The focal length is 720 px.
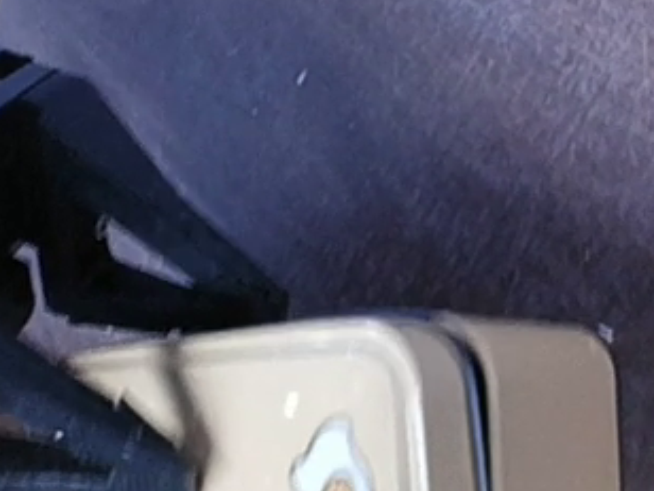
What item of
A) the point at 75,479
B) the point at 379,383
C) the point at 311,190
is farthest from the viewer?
the point at 311,190

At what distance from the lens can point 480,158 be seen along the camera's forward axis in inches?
6.57

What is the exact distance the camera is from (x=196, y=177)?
0.24m

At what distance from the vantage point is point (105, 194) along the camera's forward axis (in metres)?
0.16

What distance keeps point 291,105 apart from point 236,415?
0.409 feet

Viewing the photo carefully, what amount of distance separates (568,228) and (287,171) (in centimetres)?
9.2

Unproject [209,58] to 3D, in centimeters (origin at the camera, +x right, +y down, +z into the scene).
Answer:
(-4.3, -6.6, 24.9)

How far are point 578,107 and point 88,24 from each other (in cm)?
25.9

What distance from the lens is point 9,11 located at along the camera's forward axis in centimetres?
42.1

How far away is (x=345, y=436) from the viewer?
9.2 cm

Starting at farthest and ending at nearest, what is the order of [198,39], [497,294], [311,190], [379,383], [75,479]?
[198,39] > [311,190] > [497,294] > [75,479] > [379,383]

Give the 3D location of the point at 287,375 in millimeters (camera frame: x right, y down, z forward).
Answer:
(-6, 19, 104)

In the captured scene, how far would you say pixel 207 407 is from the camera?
0.12 metres

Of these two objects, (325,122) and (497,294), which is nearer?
(497,294)

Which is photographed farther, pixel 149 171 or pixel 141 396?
pixel 149 171

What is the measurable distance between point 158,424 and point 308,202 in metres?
0.09

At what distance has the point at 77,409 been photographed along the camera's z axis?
0.12 meters

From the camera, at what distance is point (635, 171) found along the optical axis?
0.14 metres

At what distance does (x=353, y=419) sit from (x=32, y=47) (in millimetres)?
357

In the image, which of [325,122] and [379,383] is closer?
[379,383]

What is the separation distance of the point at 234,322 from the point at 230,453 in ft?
0.20

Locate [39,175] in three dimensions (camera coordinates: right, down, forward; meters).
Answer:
(-0.071, -0.017, 0.167)

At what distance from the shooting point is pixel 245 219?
22.2 centimetres
